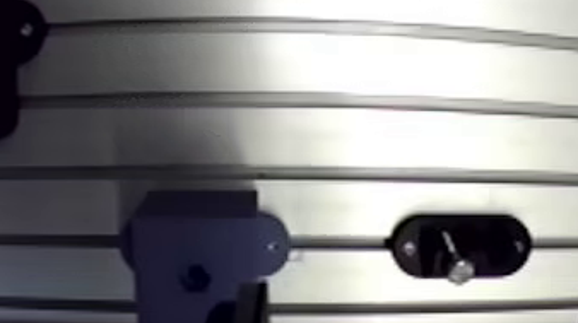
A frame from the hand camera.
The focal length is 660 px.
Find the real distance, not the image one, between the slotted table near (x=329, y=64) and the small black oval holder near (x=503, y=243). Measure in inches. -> Straight line: 6.7 in.
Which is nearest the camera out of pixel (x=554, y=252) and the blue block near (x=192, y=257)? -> The blue block near (x=192, y=257), I think.
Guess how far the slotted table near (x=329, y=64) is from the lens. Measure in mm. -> It's roughly 436 mm from the lens.
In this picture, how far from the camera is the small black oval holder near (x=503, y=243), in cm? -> It's about 43.3 cm away.
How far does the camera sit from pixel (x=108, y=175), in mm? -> Somewhere near 450 mm.
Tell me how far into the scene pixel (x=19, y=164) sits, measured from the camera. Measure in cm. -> Around 44.0 cm.
